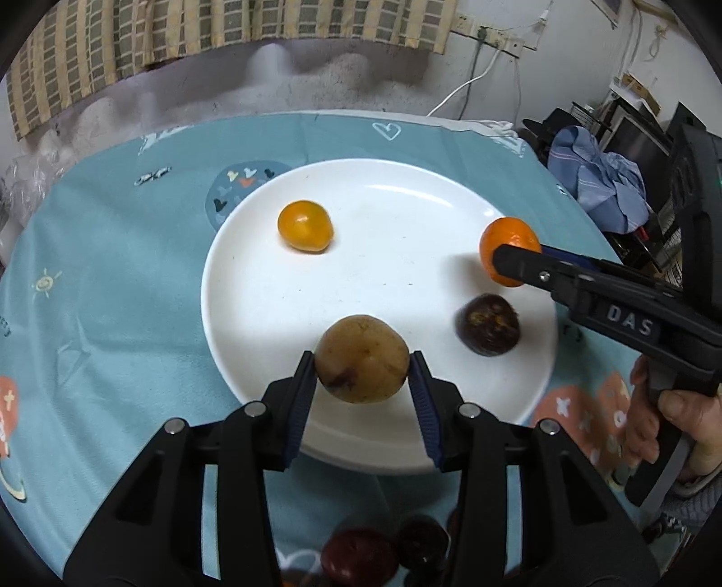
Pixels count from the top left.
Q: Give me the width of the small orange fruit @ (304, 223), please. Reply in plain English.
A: The real width of the small orange fruit @ (304, 223) is roughly 4.2 centimeters.
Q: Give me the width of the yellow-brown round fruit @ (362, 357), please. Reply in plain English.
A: The real width of the yellow-brown round fruit @ (362, 357) is roughly 3.9 centimeters.
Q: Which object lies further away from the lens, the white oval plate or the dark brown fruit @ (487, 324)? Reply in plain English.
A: Between the white oval plate and the dark brown fruit @ (487, 324), the object deeper in the scene is the white oval plate.
